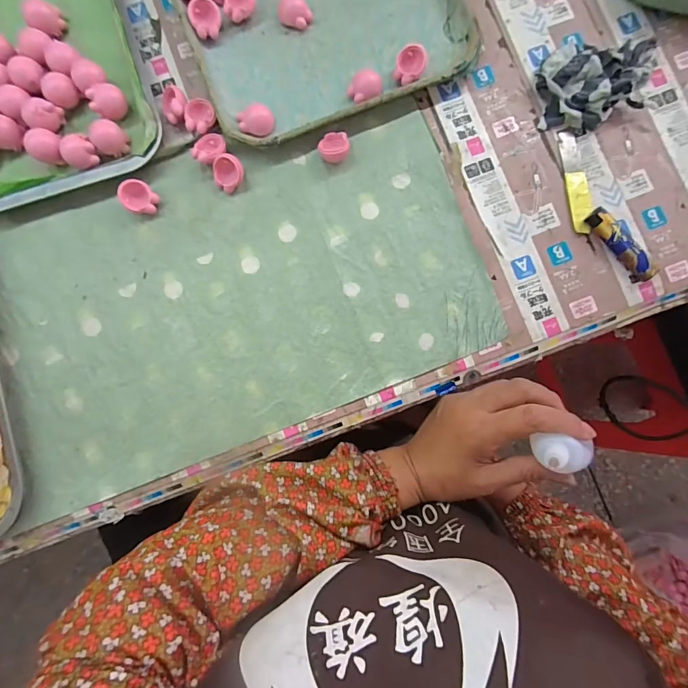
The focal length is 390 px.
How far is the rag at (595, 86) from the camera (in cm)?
36.3
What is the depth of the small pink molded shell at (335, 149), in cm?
37.0
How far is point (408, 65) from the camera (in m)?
0.36
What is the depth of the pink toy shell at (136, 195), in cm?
36.8
